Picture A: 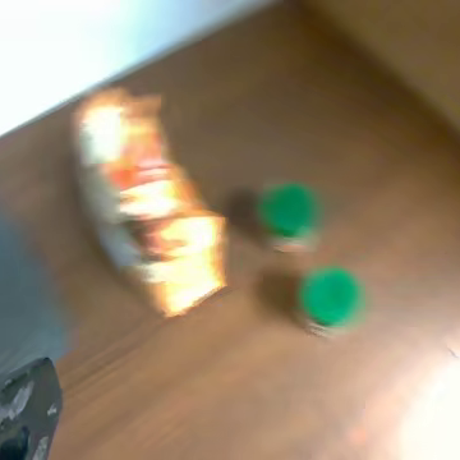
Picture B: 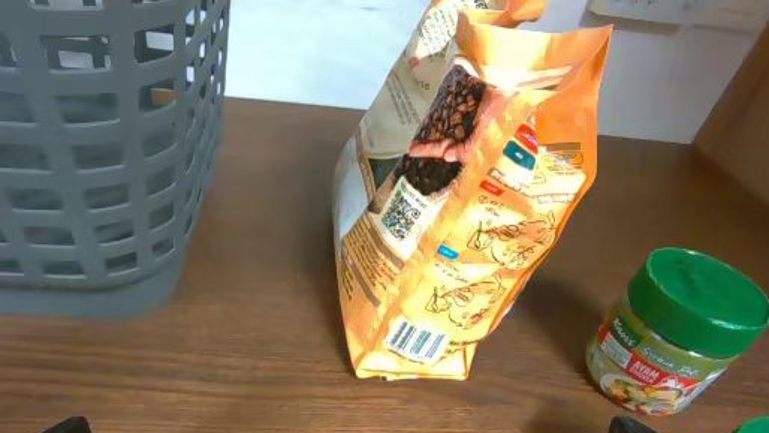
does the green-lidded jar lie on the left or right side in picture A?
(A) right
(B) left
A
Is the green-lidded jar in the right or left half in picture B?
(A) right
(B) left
A
